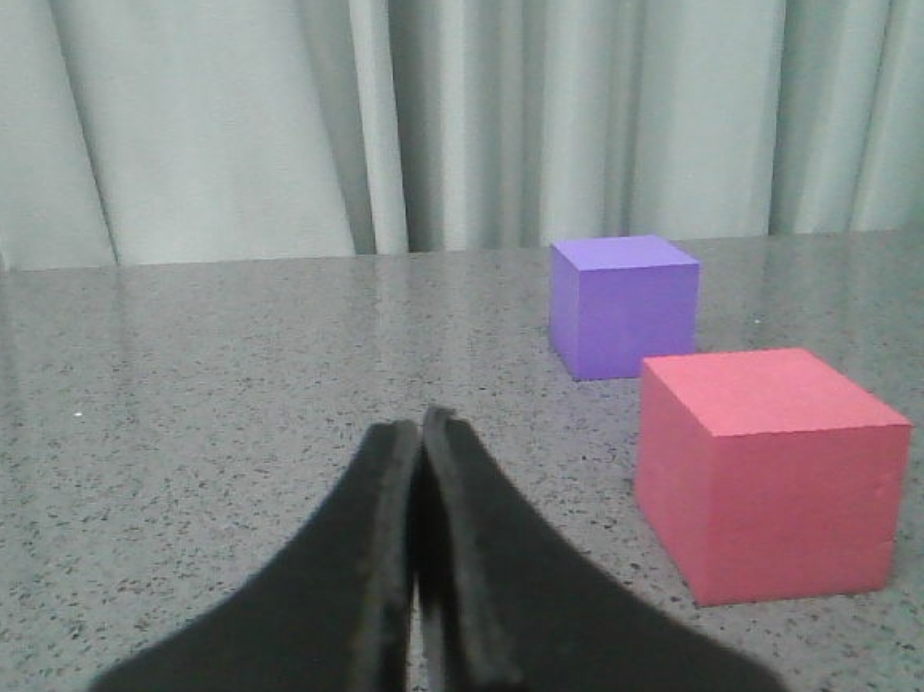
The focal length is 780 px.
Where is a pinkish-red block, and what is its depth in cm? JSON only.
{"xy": [773, 462], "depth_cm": 22.8}
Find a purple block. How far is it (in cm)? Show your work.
Location: (622, 293)
Opposite edges: (550, 310), (695, 303)
Apparent size = sqrt((695 - 550)**2 + (310 - 303)**2) = 145 px
Physical size ~ 7.8 cm
Distance from the camera = focal length * physical size / apparent size = 780 * 7.8 / 145 = 42.0 cm
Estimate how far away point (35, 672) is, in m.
0.228
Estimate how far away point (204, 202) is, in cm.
64.7
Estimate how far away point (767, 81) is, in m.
0.626
